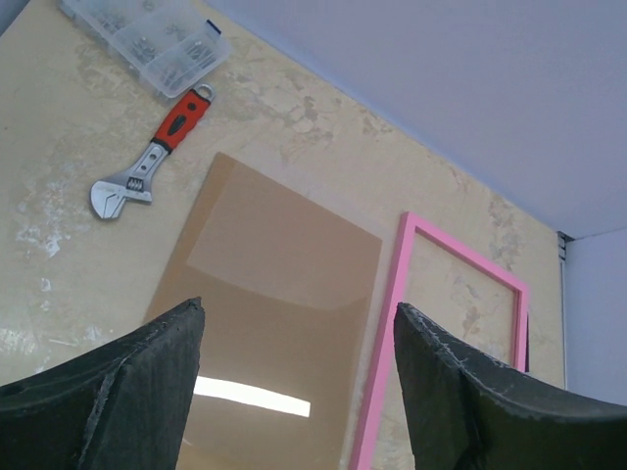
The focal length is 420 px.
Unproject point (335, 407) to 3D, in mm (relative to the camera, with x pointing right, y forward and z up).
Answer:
(31, 578, -239)

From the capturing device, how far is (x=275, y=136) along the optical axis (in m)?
0.665

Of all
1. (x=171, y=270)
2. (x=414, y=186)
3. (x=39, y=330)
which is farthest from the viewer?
(x=414, y=186)

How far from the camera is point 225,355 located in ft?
1.715

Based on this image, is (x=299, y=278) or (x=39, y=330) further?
(x=299, y=278)

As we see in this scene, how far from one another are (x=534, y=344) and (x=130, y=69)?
0.873 metres

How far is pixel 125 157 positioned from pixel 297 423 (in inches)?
15.98

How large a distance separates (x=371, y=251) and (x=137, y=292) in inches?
14.25

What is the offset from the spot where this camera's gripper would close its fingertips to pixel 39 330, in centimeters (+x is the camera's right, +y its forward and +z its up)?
(-27.9, 29.0, -7.4)

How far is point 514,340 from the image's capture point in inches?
31.71

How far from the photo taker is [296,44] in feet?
2.363

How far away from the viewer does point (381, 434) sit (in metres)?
0.605

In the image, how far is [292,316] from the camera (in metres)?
0.584

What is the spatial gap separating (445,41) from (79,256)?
0.598 m

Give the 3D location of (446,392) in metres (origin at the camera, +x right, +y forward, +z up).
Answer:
(0.028, 0.086, -0.033)

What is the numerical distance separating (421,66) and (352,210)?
10.55 inches

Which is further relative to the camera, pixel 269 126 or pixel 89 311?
pixel 269 126

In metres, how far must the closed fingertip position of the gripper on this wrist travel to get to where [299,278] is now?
0.461

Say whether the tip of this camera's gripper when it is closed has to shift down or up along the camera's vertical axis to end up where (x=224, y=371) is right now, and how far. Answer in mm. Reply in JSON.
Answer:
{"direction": "down", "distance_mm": 142}

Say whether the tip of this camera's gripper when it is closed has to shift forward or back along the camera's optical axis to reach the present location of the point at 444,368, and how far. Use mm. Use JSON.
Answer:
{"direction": "back", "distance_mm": 61}

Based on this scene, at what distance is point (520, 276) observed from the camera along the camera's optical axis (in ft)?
2.909

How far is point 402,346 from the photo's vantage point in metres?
0.130

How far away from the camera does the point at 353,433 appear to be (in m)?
0.580

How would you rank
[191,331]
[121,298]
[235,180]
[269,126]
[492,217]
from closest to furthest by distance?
[191,331], [121,298], [235,180], [269,126], [492,217]

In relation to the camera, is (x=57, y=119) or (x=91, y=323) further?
(x=57, y=119)

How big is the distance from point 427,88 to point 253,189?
1.207 feet

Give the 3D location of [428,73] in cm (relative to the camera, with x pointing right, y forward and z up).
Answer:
(19.6, 71.2, 27.4)
